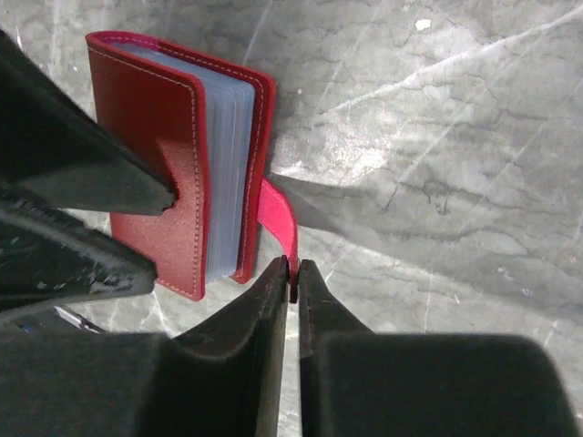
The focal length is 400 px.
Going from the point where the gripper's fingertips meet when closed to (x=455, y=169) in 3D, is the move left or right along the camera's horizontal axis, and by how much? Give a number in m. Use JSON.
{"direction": "right", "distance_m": 0.054}

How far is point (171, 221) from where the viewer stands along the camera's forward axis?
0.169 m

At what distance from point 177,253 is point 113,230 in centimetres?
3.9

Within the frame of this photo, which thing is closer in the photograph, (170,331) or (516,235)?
(516,235)

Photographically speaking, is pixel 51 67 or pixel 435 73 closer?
pixel 435 73

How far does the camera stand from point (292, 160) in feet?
0.528

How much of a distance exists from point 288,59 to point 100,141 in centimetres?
7.4

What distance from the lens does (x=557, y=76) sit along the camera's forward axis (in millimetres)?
105

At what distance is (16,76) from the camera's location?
128mm

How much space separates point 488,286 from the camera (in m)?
0.141

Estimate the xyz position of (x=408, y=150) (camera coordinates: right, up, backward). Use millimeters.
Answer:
(41, 23, -135)

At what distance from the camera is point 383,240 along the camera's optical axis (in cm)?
15.5

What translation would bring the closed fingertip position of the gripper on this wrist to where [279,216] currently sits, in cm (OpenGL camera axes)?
(-0.6, 1.9, -2.0)

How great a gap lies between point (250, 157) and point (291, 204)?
2.6cm

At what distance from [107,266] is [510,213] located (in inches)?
5.04

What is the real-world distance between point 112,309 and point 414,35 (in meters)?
0.276

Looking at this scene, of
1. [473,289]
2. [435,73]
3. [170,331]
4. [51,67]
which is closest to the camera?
[435,73]

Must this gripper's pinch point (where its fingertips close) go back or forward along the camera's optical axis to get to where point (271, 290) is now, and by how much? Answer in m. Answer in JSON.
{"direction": "back", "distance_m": 0.043}

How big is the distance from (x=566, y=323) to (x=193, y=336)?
128mm

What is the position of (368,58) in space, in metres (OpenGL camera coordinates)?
(0.025, 0.053, -0.129)

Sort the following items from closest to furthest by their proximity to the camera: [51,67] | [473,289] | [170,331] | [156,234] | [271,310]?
1. [271,310]
2. [473,289]
3. [156,234]
4. [51,67]
5. [170,331]

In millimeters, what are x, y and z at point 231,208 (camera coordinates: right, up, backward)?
(-25, 4, -170)

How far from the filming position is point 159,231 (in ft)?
0.578

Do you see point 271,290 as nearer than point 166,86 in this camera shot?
Yes

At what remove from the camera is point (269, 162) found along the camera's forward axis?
0.167m

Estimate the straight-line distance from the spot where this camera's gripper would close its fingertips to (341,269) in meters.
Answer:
0.031

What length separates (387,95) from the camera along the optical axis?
131 millimetres
